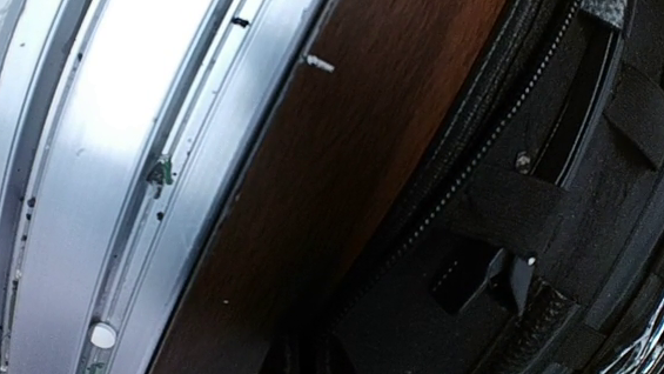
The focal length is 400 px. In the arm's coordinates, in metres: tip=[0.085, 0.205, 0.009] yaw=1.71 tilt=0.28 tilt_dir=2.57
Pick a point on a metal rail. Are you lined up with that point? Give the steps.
Metal rail: pixel (95, 153)
Spot straight below the gripper: (307, 352)
Offset right in the picture ≈ -0.045 m
Offset up in the picture ≈ 0.054 m
Picture right, in the arm's axes = (cos(yaw), sin(yaw)) = (cos(1.71), sin(1.71)) = (-0.139, 0.990)
Picture up, in the arm's axes = (-sin(yaw), cos(yaw)) = (-0.990, -0.139)
Move = offset right × picture right + offset up × picture up = -0.045 × (-0.139, 0.990) + 0.054 × (-0.990, -0.139) = (-0.047, -0.052) m
Goal = tip + move = (0.085, 0.205) + (-0.047, -0.052) = (0.038, 0.153) m
Distance to move = √((-0.047)² + (-0.052)²) = 0.070 m
Lined up (within 0.02 m)? 0.070 ≥ 0.02, so no
